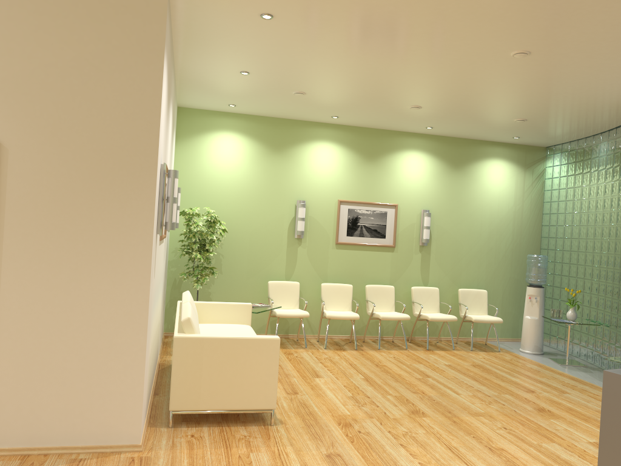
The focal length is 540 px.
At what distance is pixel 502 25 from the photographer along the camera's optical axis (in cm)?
420

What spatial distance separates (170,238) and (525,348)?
5616 mm

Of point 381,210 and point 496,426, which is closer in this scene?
point 496,426

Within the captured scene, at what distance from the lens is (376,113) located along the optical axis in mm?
7513

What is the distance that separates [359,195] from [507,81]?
130 inches

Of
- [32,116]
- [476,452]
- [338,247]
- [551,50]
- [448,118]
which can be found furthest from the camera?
[338,247]

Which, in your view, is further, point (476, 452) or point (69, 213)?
point (476, 452)

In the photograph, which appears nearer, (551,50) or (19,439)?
(19,439)

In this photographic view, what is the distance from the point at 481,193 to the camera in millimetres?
8974

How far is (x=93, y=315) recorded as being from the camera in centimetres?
377

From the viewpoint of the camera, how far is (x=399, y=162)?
865 cm

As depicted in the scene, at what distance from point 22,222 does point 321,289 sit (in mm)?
5066

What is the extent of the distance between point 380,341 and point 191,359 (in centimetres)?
460

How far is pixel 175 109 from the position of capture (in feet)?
23.1

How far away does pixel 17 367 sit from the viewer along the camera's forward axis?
367 cm

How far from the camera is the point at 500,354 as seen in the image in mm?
8044

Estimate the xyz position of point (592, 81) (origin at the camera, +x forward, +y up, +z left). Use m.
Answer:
(5.46, 1.54, -2.86)

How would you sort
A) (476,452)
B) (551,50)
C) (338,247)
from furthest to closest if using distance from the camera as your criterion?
(338,247)
(551,50)
(476,452)

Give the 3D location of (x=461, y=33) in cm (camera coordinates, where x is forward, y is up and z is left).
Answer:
(443, 164, -124)

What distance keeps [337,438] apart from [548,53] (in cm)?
378

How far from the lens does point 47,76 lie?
12.1 feet

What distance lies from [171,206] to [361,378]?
10.4 ft

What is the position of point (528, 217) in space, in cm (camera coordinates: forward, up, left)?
(918, 26, -372)
